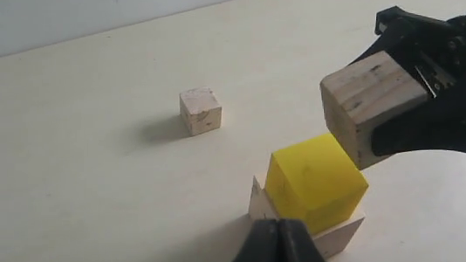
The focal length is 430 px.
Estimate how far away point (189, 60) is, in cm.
60.8
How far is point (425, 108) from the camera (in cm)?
25.4
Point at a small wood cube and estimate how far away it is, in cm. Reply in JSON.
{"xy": [201, 108], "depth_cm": 50.4}
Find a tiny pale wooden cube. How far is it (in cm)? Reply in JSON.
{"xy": [332, 241], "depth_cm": 41.4}
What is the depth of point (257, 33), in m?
0.662
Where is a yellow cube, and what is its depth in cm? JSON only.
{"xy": [315, 184], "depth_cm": 34.2}
